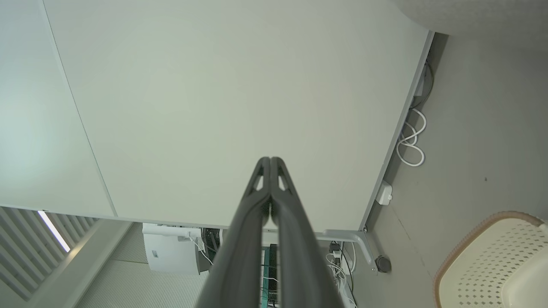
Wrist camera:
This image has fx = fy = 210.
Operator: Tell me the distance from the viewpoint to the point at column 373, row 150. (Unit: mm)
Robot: It's about 779 millimetres away.
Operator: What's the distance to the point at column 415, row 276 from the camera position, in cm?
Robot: Looks like 69.8 centimetres.
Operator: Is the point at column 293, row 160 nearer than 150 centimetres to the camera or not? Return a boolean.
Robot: True
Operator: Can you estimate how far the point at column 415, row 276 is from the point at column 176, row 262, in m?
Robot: Somewhere around 1.250 metres.
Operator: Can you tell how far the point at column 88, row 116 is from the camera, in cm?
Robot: Somewhere near 72.5 centimetres.
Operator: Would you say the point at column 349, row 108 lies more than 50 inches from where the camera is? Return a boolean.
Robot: False
